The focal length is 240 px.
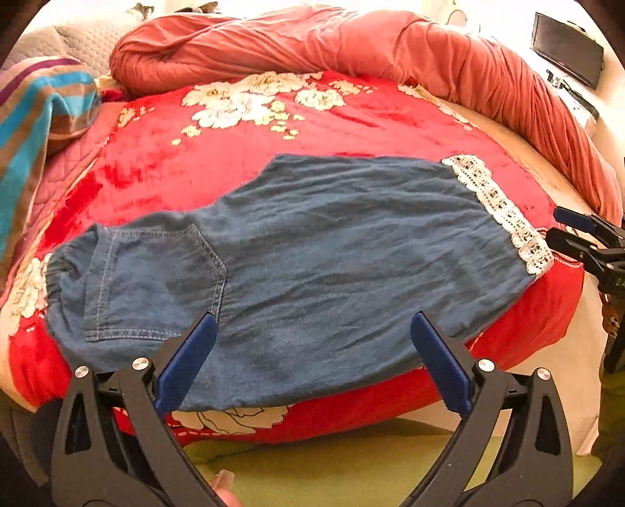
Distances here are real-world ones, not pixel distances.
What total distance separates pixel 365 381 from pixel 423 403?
0.245 ft

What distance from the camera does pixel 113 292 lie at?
0.124 meters

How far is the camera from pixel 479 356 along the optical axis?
0.162 meters

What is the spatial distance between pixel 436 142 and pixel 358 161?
201 millimetres

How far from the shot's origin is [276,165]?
244mm

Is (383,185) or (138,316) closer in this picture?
(138,316)

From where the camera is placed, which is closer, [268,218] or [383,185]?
[268,218]

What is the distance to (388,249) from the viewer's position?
19.2cm

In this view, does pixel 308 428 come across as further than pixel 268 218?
No

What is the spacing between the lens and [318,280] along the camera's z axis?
0.174 meters

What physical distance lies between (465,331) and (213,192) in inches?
10.79

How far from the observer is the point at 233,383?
0.397ft

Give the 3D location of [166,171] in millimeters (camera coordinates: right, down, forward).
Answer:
(-195, -106, 268)

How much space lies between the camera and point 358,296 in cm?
16.8

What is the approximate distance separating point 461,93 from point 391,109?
15.63 inches

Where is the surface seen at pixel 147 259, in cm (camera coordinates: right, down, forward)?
(-12.9, 0.8, 15.8)

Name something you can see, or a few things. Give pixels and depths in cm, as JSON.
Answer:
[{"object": "red floral blanket", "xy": [242, 164], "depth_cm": 27.3}, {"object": "back pocket", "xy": [152, 281], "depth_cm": 14.7}]

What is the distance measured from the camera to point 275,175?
0.239 m
